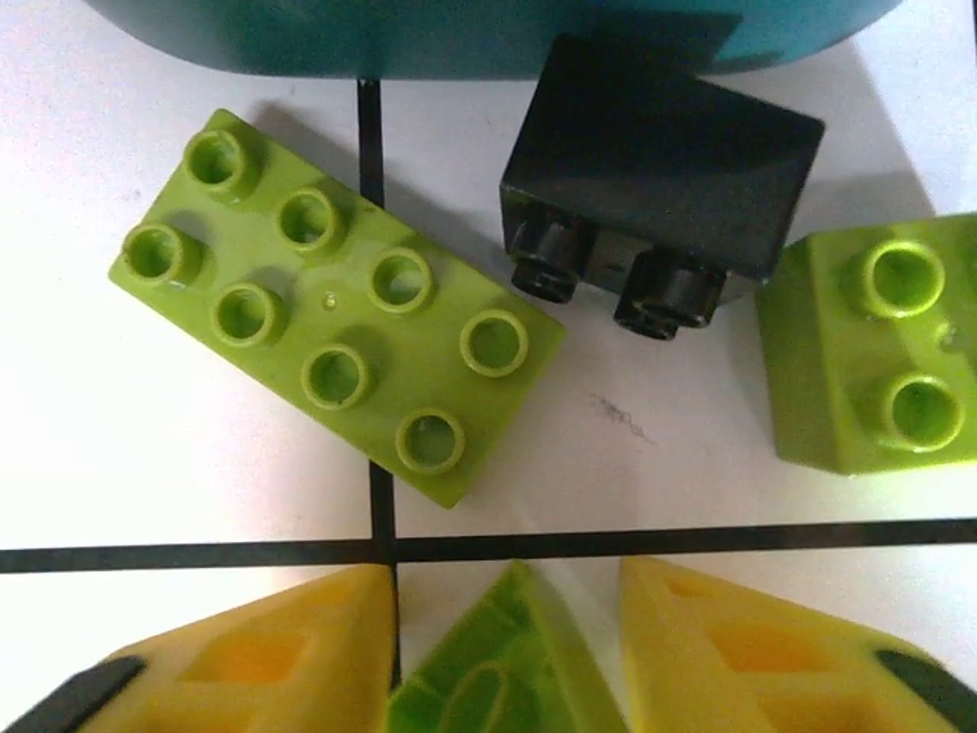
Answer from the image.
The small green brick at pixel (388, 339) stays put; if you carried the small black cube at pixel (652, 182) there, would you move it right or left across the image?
Left.
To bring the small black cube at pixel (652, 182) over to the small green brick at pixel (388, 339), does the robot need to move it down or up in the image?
Down.
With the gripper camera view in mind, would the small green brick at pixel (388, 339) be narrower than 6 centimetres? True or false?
True.
